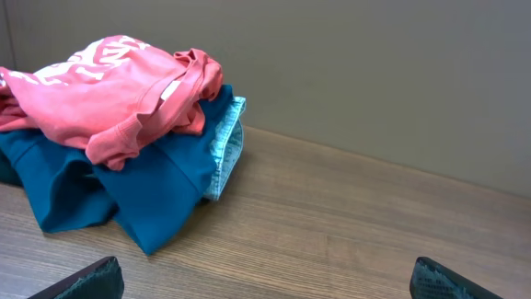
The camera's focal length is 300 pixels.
How much lateral travel brings the tool tip in line with the red cloth at pixel <106, 100>? No need to be exact.
left 6 inches
How far does the hand have to reach forward to get level with the red cloth at pixel <106, 100>? No need to be exact.
approximately 8 inches
